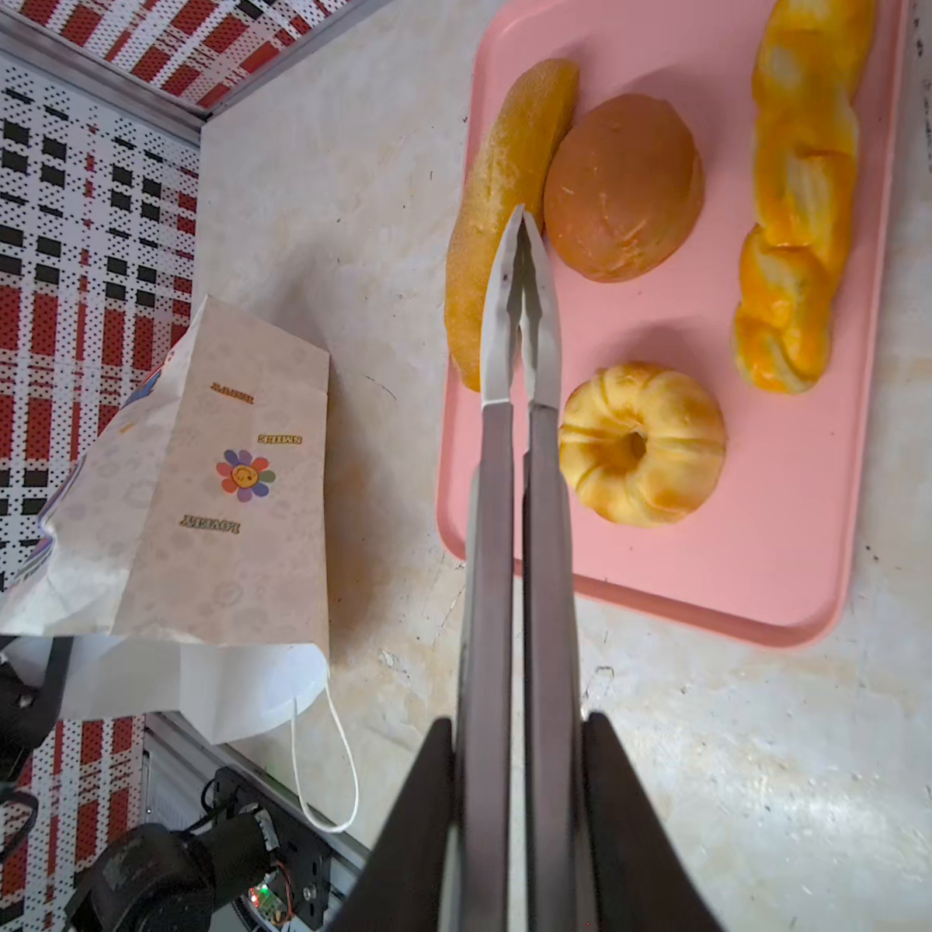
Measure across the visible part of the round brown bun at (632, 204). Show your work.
Real size ≈ 8.8 cm
Opposite edges: (578, 123), (667, 257)
Size in the image = √((667 - 578)² + (257 - 123)²) = 161 px
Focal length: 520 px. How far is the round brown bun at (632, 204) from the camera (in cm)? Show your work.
Depth = focal length · real size / size in the image = 520 · 8.8 / 161 = 28.4 cm
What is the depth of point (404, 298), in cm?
44.7
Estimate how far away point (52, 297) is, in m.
0.624
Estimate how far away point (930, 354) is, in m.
0.240
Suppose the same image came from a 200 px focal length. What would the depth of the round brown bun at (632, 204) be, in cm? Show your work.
Depth = focal length · real size / size in the image = 200 · 8.8 / 161 = 10.9 cm
